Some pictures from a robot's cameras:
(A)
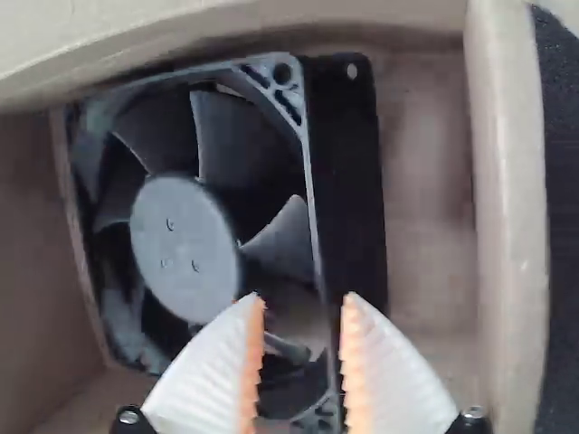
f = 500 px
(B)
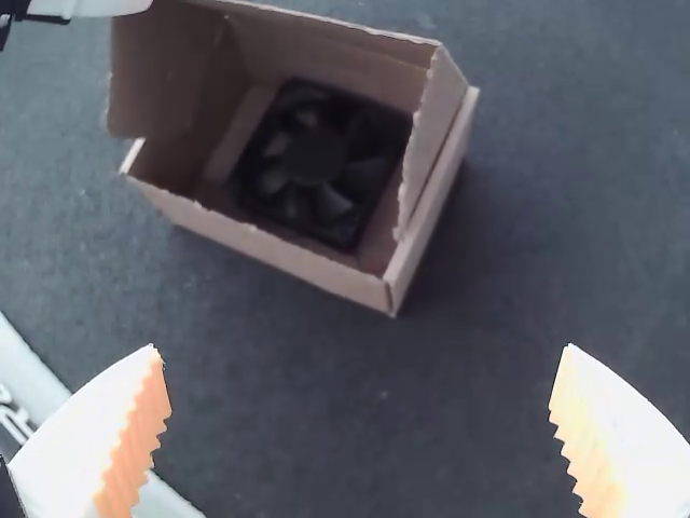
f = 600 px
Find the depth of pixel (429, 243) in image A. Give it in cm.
Depth: 15.3 centimeters.

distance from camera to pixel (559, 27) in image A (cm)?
Pixel (559, 27) in image A sits about 11.6 centimeters away.

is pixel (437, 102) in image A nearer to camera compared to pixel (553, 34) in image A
no

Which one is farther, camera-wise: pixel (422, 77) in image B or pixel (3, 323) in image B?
My answer is pixel (3, 323) in image B.

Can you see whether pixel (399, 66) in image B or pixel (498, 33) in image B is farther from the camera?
It would be pixel (498, 33) in image B.

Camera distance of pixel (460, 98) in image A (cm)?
Approximately 13.7 centimeters.

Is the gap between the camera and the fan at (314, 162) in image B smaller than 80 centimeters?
yes

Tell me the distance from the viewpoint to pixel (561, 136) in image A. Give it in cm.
Approximately 12.5 centimeters.

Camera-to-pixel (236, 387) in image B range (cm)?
Pixel (236, 387) in image B sits about 37.4 centimeters away.

